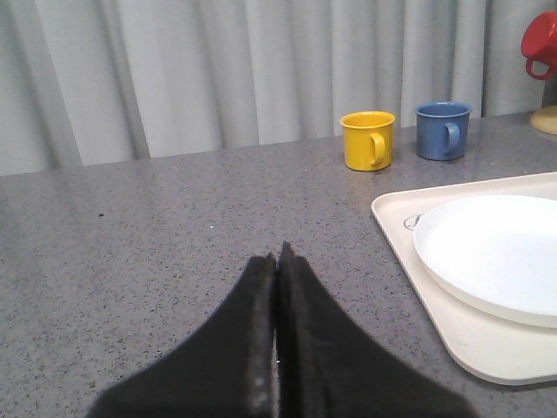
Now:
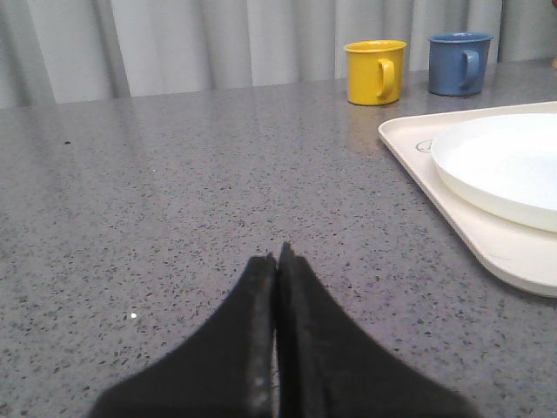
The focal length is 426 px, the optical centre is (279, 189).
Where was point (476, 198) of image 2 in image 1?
[449, 288]
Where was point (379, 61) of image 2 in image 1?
[372, 136]
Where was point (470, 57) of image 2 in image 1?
[451, 130]
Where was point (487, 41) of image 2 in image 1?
[467, 114]
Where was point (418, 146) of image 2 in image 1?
[405, 223]
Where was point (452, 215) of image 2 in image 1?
[428, 306]
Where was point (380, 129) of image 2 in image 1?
[373, 206]
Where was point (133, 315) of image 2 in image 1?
hidden
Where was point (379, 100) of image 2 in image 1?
[372, 167]
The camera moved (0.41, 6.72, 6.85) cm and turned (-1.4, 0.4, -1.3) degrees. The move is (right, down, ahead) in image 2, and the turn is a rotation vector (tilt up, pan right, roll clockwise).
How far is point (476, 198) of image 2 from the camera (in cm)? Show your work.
In image 1: (449, 288)
Lens distortion: small
With the camera's turn undone = (449, 288) rotated by (1.4, -0.4, 1.3) degrees = (442, 281)
Disparity in y = 281 − 198 = 83 px
Pixels from centre = 281 − 189 = 92 px
Depth = (focal length × move down − pixels from centre × move ahead) / disparity = (426 × 6.72 − 92 × 6.85) / 83 = (2862.72 − 630.2) / 83 = 2232.52 / 83 = 26.9 cm
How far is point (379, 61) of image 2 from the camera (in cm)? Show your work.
In image 1: (372, 136)
Lens distortion: small
With the camera's turn undone = (372, 136) rotated by (1.4, -0.4, 1.3) degrees = (370, 128)
Disparity in y = 128 − 61 = 67 px
Pixels from centre = 128 − 189 = -61 px
Depth = (focal length × move down − pixels from centre × move ahead) / disparity = (426 × 6.72 − (-61) × 6.85) / 67 = (2862.72 − (-417.85)) / 67 = 3280.57 / 67 = 49.0 cm
